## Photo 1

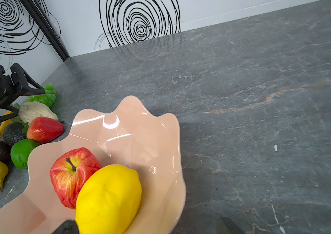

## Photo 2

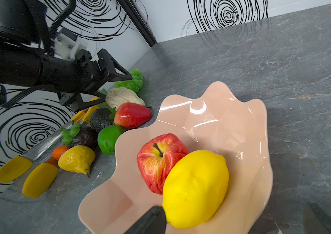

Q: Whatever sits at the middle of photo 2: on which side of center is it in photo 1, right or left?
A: left
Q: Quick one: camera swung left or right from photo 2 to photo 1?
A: right
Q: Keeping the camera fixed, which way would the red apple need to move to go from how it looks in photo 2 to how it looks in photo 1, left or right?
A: left
